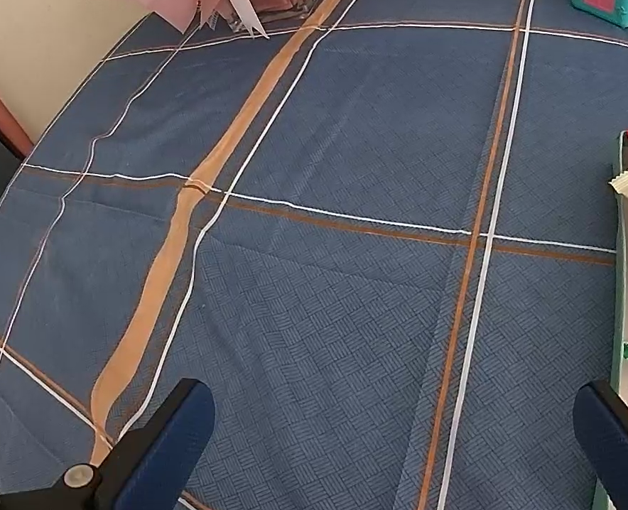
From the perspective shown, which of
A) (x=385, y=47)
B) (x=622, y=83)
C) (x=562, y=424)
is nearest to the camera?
(x=562, y=424)

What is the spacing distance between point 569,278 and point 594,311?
0.025 m

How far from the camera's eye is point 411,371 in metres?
0.228

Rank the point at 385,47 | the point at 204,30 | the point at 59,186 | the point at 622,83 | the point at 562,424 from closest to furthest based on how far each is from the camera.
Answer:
the point at 562,424
the point at 622,83
the point at 385,47
the point at 59,186
the point at 204,30

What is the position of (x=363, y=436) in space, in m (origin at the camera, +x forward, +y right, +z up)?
(0.219, 0.024, -0.097)

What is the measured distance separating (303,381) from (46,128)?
59.5cm

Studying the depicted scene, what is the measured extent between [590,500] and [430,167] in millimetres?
234

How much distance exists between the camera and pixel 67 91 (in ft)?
3.242

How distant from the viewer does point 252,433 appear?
0.241 metres

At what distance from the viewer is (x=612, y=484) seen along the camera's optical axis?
0.069 m

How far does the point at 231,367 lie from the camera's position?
0.875 feet

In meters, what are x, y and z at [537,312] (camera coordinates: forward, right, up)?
(0.219, 0.123, -0.032)

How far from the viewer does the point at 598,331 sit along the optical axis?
0.200 m

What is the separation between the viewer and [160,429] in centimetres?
8.4

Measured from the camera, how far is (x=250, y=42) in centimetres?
46.0

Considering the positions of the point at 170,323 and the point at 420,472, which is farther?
the point at 170,323

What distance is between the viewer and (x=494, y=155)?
27.8 centimetres

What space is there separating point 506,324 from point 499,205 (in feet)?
0.265

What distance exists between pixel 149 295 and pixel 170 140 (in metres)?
0.170

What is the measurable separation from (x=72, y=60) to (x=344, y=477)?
1.072 m

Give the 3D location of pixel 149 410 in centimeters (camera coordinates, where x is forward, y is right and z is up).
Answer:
(27.1, -11.6, -10.4)

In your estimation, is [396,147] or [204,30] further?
[204,30]
